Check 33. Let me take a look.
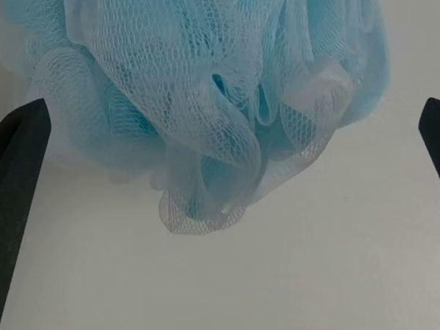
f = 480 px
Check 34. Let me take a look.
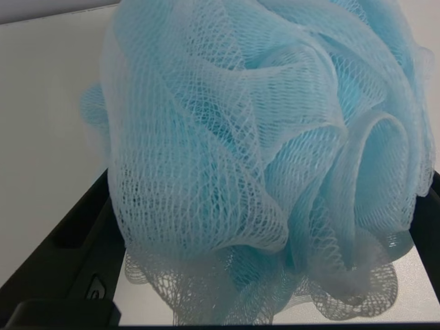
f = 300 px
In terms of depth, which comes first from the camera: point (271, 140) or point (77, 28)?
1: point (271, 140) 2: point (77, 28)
1: point (271, 140)
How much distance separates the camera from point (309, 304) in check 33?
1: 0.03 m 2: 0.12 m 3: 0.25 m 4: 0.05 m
3: 0.25 m
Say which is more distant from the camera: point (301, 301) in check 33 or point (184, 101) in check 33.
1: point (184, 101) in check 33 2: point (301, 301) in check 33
2: point (301, 301) in check 33
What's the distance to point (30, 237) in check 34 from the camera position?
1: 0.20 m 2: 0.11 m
1: 0.20 m
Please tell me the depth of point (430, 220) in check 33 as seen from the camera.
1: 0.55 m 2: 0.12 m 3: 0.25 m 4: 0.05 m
3: 0.25 m
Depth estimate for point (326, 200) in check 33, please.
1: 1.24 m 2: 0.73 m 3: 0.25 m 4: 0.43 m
3: 0.25 m
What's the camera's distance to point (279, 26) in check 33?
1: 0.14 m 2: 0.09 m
1: 0.14 m
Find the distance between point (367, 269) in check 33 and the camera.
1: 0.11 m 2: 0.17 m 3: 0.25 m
3: 0.25 m
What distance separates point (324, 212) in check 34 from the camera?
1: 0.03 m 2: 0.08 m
2: 0.08 m
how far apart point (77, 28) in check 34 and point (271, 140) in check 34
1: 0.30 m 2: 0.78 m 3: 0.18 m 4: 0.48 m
3: 0.18 m
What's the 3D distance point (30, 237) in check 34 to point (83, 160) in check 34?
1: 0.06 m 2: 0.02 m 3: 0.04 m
1: 0.06 m
